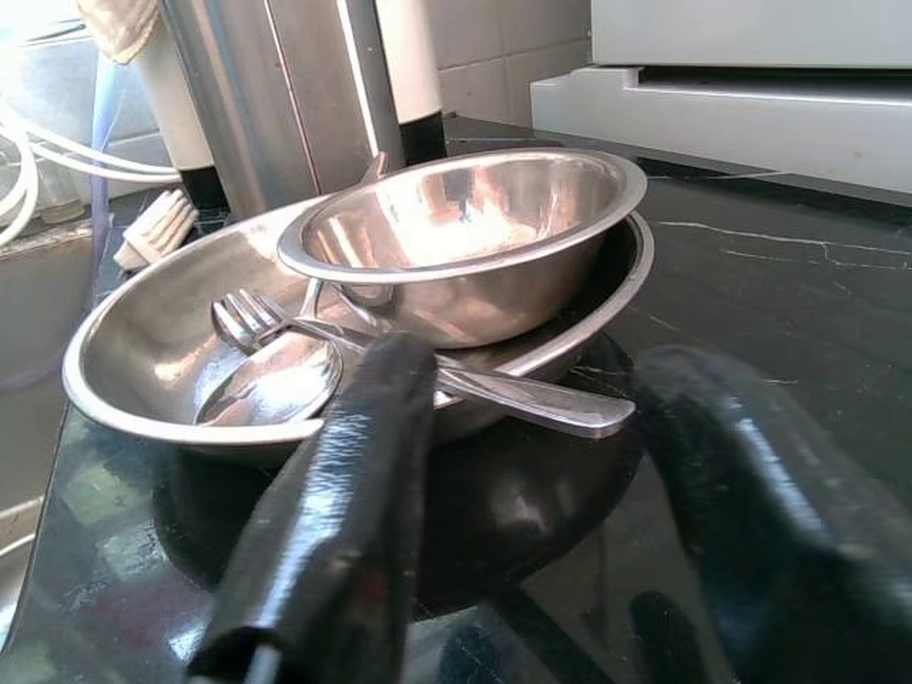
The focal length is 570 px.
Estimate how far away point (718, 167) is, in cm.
34.6
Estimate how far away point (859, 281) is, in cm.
20.5
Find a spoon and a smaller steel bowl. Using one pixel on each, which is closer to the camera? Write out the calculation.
Spoon: at (271, 386), depth ≈ 18.5 cm
Smaller steel bowl: at (458, 244), depth ≈ 22.8 cm
Depths: 18.5 < 22.8
Answer: spoon
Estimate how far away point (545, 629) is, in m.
0.111
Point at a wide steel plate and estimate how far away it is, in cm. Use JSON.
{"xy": [114, 356], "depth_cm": 17.9}
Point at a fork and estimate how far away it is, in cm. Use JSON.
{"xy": [255, 321], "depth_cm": 22.2}
